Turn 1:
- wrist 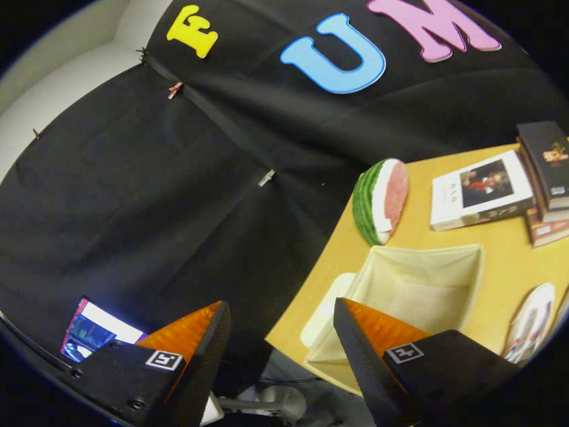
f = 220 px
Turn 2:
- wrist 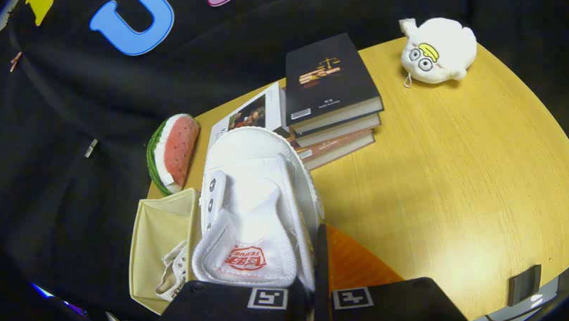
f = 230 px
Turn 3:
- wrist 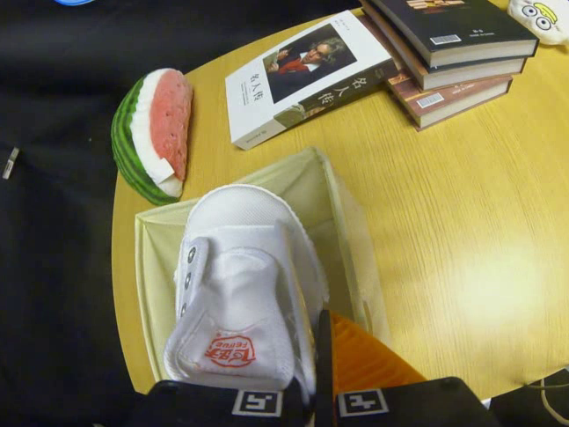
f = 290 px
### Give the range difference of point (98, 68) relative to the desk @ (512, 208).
27.0 centimeters

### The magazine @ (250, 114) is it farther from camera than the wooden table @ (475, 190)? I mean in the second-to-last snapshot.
yes

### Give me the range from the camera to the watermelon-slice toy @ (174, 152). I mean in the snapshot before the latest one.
63.0 centimeters

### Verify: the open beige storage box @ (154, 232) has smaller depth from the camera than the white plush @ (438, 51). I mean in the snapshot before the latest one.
no

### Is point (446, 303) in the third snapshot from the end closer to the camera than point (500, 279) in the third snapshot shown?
no

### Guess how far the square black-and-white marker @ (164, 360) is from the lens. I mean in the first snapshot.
5.9 centimeters

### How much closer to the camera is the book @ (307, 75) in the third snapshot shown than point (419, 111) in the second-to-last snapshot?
5.7 centimeters

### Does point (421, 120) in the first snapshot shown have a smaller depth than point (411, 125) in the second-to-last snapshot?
no

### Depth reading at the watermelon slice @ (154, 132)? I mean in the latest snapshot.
40.7 centimeters

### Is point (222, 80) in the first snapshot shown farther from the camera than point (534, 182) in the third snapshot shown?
yes

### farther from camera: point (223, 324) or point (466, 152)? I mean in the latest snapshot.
point (466, 152)

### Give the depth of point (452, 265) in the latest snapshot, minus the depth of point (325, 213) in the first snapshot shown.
-86.0 centimeters

